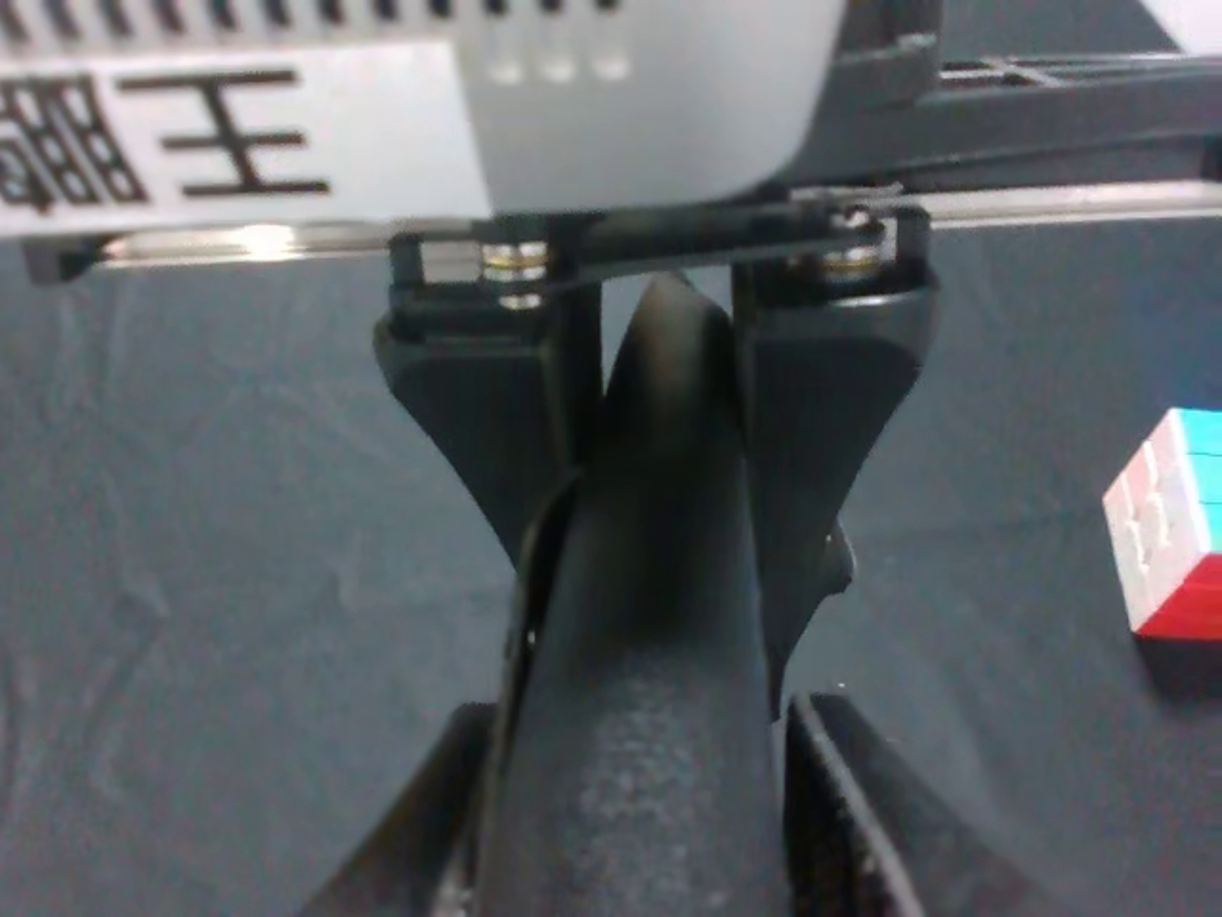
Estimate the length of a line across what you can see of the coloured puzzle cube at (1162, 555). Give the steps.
Real size ~ 7.5 cm
Endpoints: (1162, 419), (1162, 639)
Apparent size = 639 - 419 = 220 px
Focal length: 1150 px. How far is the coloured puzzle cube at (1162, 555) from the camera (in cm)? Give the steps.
Depth = focal length * real size / apparent size = 1150 * 7.5 / 220 = 39.2 cm
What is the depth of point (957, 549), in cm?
40.6
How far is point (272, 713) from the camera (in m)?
0.347
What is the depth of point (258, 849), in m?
0.325
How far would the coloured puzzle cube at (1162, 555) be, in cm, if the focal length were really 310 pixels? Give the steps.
Depth = focal length * real size / apparent size = 310 * 7.5 / 220 = 10.6 cm
